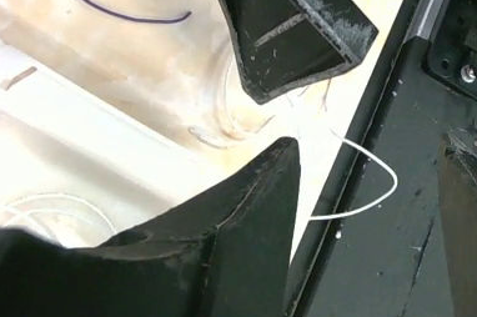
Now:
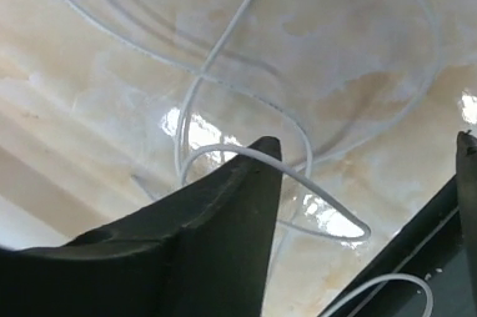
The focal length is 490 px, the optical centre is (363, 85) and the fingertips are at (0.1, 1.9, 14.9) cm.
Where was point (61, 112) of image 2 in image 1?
[147, 97]
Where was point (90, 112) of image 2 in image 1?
[164, 95]
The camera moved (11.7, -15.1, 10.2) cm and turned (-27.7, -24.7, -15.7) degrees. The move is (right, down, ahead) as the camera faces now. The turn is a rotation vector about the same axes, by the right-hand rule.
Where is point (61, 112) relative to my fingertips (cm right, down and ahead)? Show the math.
In image 1: (147, 97)
Lens distortion: small
Without the rotation = (147, 97) rotated by (27.7, 24.7, 15.7) degrees = (399, -182)
Disparity in x = 399 - 61 = 338 px
Pixels from centre = 399 - 363 = 36 px
Depth = (focal length * move right - pixels from centre * move ahead) / disparity = (490 * 11.7 - 36 * 10.2) / 338 = (5733 - 367.2) / 338 = 5365.8 / 338 = 15.9 cm
Right of the camera = (x - centre x) * depth / focal length = (61 - 363) * 15.9 / 490 = -9.8 cm
Down from the camera = (y - centre y) * depth / focal length = (112 - 85) * 15.9 / 490 = 0.9 cm
Offset = (right, down, depth) - fingertips = (-9.8, 0.9, 15.9) - (0.1, 1.9, 14.9) = (-9.9, -1.0, 1.0) cm
Between the fingers? no
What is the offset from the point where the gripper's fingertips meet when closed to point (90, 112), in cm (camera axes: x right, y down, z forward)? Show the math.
In image 1: (164, 95)
Lens distortion: small
Without the rotation = (164, 95) rotated by (27.7, 24.7, 15.7) degrees = (416, -181)
Disparity in x = 416 - 90 = 326 px
Pixels from centre = 416 - 363 = 53 px
Depth = (focal length * move right - pixels from centre * move ahead) / disparity = (490 * 11.7 - 53 * 10.2) / 326 = (5733 - 540.6) / 326 = 5192.4 / 326 = 15.9 cm
Right of the camera = (x - centre x) * depth / focal length = (90 - 363) * 15.9 / 490 = -8.9 cm
Down from the camera = (y - centre y) * depth / focal length = (112 - 85) * 15.9 / 490 = 0.9 cm
Offset = (right, down, depth) - fingertips = (-8.9, 0.9, 15.9) - (0.1, 1.9, 14.9) = (-9.0, -1.0, 1.0) cm
Between the fingers? no
